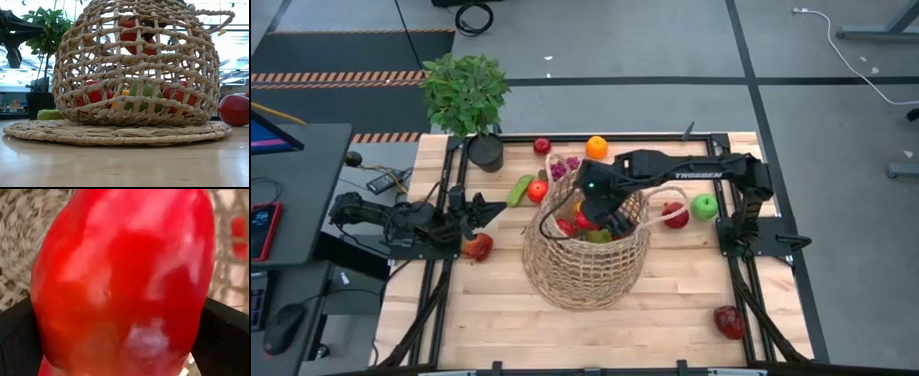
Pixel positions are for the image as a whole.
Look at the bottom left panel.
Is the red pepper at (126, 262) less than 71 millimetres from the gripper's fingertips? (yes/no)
Yes

